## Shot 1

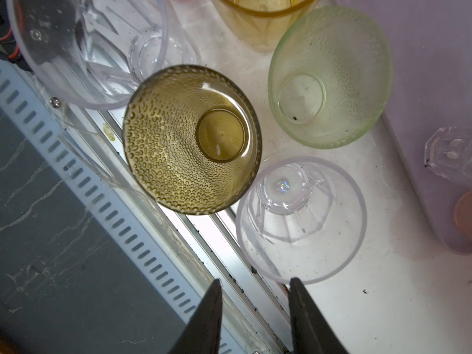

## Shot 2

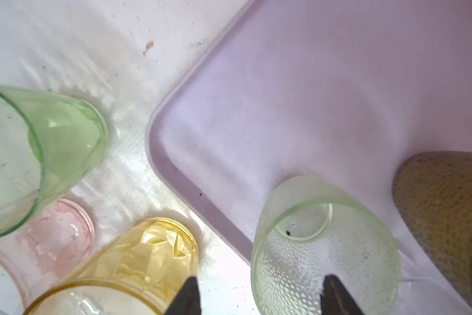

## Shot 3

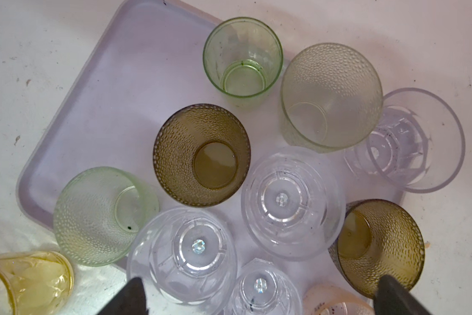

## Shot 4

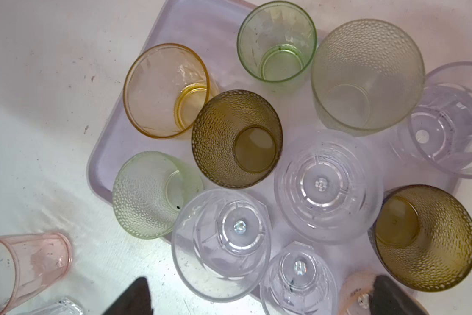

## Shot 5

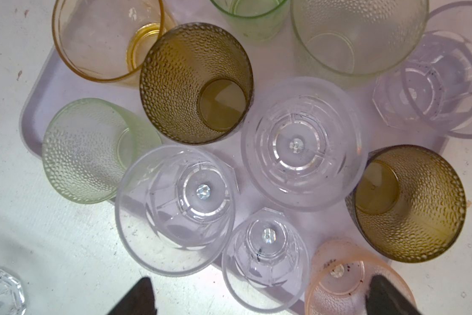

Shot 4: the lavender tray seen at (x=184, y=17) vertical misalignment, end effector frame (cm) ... up 4.5
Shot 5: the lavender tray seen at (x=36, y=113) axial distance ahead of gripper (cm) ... 21.5
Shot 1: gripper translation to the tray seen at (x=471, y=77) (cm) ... right 20.2, up 8.3, forward 14.5
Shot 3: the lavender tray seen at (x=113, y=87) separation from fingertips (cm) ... 30.9
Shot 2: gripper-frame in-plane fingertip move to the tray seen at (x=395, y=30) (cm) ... right 9.3, up 5.8
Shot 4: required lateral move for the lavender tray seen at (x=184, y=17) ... left
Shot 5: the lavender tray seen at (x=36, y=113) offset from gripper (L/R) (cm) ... left 24.1
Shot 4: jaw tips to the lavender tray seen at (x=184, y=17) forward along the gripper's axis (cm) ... 33.2
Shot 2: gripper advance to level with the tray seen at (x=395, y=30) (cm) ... 14.5
